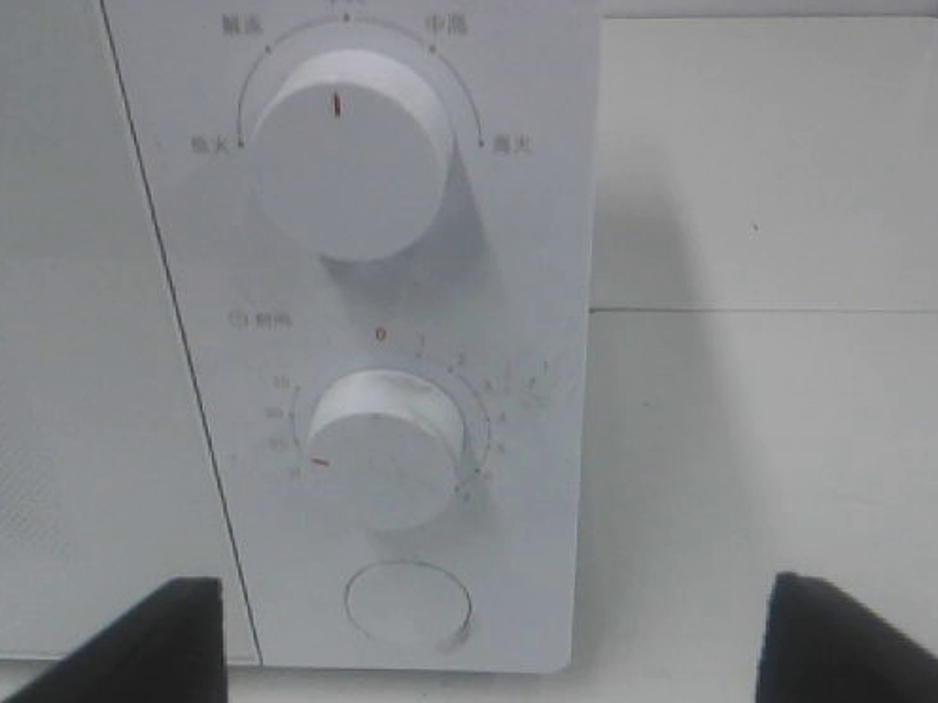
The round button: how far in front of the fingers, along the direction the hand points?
0.127 metres.

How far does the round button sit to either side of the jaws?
Left: 0.020 metres.

